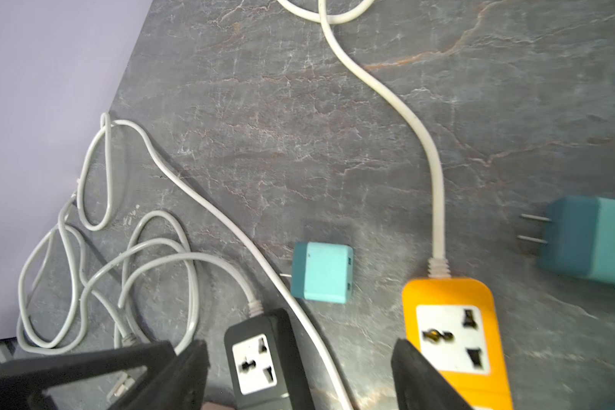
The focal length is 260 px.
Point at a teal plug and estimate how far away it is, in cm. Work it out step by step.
Location: (602, 242)
Edge pixels: (587, 278), (601, 198)
Apparent span = √((601 - 587)² + (278 - 198)²) = 81 px
Actual span ≈ 4.1 cm
Depth = focal length × actual span / apparent span = 260 × 4.1 / 81 = 13.2 cm
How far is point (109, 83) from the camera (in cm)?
44.3
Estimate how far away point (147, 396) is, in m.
0.069
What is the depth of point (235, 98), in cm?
30.9
